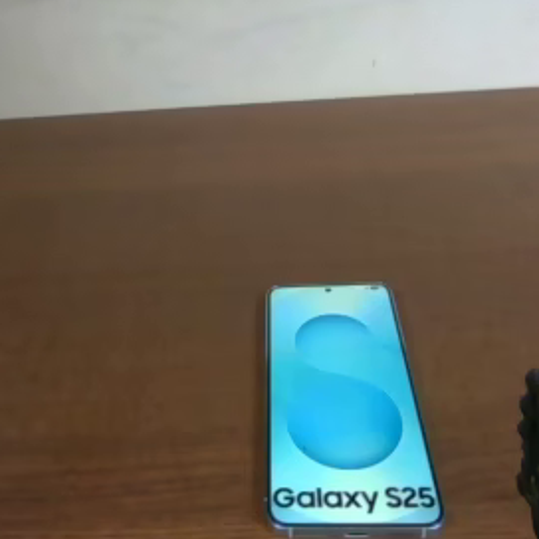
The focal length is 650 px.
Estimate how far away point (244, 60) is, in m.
0.60
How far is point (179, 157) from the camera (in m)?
0.54
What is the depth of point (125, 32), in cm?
58.4
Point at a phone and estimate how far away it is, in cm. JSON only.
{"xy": [353, 486], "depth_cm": 26.0}
